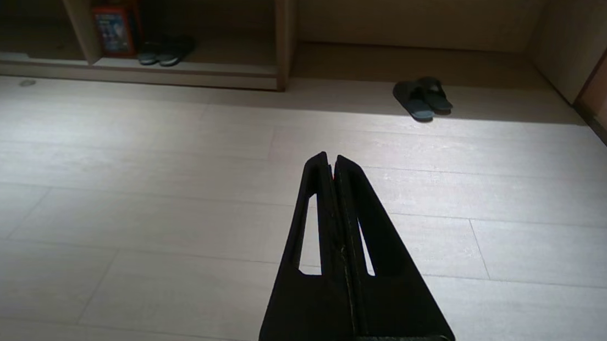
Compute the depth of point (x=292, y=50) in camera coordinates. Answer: About 1.64 metres from the camera.
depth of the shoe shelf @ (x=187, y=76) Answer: I'd estimate 1.48 metres.
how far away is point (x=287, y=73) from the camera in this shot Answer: The camera is 1.48 metres from point (x=287, y=73).
